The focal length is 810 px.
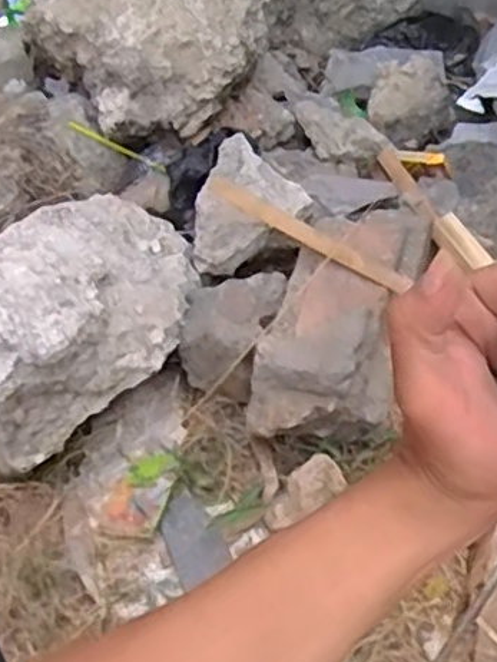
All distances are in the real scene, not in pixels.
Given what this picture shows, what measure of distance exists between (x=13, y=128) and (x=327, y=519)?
0.991 meters

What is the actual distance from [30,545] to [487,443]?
2.361 feet

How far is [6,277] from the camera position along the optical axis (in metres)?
0.900

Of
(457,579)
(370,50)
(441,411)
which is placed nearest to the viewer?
(441,411)

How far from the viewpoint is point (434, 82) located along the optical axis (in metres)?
1.243

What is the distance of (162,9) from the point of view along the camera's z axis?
1.151 m

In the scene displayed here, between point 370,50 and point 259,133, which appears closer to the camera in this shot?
point 259,133

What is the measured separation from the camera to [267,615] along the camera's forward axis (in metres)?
0.345

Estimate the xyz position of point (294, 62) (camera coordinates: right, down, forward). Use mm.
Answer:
(85, -495, 1445)

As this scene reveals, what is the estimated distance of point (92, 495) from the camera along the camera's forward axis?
979mm

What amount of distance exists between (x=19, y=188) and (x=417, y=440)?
37.17 inches

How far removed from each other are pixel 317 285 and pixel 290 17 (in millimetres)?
730

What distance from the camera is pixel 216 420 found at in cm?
100.4

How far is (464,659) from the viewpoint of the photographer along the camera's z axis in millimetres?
844

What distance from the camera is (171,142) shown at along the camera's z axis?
4.003ft

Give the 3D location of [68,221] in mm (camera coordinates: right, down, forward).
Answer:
(-227, -139, 1018)

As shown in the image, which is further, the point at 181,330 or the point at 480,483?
the point at 181,330

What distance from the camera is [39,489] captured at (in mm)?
978

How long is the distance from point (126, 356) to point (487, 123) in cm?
75.7

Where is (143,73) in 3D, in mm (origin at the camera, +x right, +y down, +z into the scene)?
(-154, -377, 1156)

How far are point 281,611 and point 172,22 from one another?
0.987m

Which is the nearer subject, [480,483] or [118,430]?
[480,483]

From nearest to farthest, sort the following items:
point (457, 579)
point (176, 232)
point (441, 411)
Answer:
point (441, 411)
point (457, 579)
point (176, 232)
